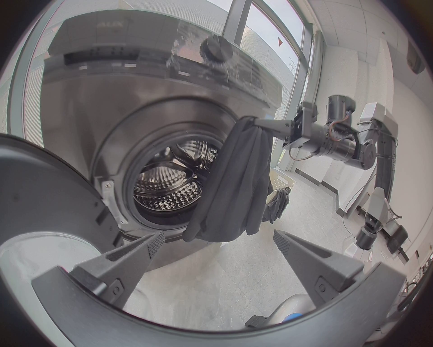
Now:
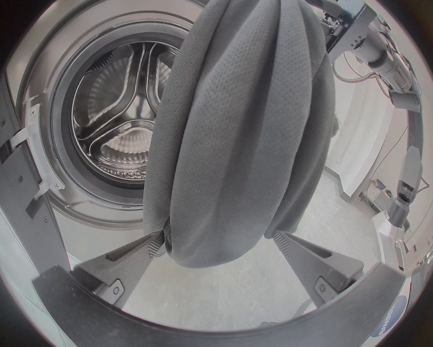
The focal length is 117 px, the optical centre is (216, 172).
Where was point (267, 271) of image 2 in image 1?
[259, 278]
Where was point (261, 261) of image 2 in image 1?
[254, 269]
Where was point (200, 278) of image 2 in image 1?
[205, 280]
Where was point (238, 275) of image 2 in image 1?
[235, 279]
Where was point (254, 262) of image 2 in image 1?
[248, 270]
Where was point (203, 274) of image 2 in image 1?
[208, 277]
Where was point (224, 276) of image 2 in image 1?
[224, 279]
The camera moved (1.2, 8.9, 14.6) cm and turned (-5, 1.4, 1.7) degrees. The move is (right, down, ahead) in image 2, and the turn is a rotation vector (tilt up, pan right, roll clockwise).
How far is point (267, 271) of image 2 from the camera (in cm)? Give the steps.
Same point in image 1: (259, 278)
Lens distortion: too large to triangulate
Depth ≈ 41.2 cm
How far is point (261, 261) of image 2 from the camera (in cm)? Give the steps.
Same point in image 1: (254, 269)
Lens distortion: too large to triangulate
Depth ≈ 45.8 cm
